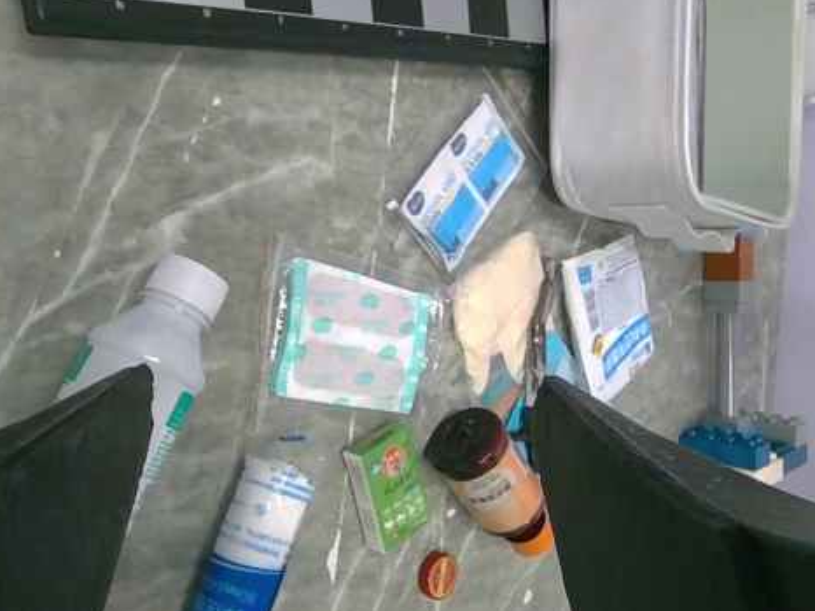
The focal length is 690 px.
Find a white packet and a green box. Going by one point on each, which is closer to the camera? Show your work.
White packet: at (606, 289), depth ≈ 47.8 cm
Green box: at (383, 466), depth ≈ 34.6 cm
Compare the depths: 34.6 < 47.8
Answer: green box
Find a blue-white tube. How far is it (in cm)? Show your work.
Location: (243, 571)
Opposite edges: (214, 550), (282, 574)
Size in pixels = √((282 - 214)² + (574 - 550)²) = 72 px
True size ≈ 3.0 cm
Distance from the camera = focal length · true size / size in pixels = 690 · 3.0 / 72 = 28.8 cm
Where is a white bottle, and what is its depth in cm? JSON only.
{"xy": [158, 333], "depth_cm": 24.5}
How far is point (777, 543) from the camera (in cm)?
6.1
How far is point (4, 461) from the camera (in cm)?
9.2
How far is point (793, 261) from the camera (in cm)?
77.4
